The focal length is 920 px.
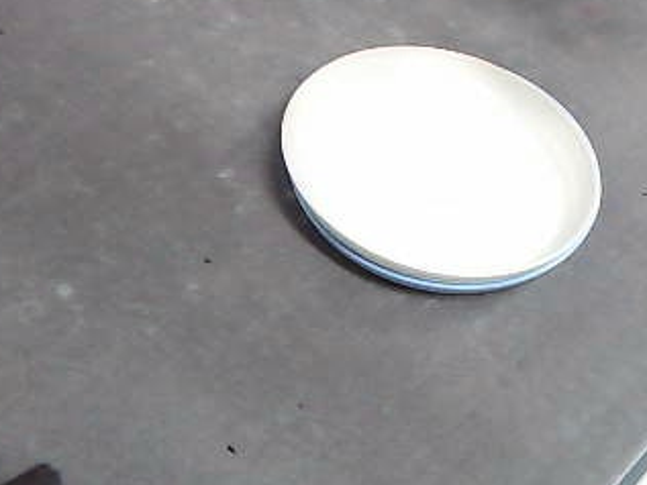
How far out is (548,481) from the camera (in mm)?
478

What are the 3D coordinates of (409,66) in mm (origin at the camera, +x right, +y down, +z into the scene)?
(59, -122, 637)

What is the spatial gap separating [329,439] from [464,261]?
139 millimetres

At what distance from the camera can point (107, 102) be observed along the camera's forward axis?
62.9cm

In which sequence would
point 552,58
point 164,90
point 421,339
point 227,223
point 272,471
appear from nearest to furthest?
point 272,471 < point 421,339 < point 227,223 < point 164,90 < point 552,58

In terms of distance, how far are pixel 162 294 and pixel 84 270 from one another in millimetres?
47

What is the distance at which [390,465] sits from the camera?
48.0 centimetres

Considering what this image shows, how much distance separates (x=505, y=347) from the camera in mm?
529

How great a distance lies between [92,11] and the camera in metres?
0.684

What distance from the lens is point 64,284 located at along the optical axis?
54.0 cm

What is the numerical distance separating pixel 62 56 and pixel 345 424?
334 millimetres

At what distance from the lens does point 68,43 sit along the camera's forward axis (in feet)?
2.171

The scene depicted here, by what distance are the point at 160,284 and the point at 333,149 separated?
0.142 metres

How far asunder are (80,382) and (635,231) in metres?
0.351

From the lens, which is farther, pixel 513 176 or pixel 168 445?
pixel 513 176

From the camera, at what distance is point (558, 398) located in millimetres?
510

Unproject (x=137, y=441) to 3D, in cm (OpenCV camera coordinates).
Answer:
(-9.4, 10.2, 48.4)

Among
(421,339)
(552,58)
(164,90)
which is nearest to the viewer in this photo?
(421,339)

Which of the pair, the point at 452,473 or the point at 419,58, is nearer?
the point at 452,473

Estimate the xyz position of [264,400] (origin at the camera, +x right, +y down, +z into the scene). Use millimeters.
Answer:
(-32, 85, 501)

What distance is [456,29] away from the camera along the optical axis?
699mm

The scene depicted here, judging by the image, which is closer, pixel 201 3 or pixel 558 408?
pixel 558 408

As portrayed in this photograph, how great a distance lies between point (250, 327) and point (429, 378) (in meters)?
0.105
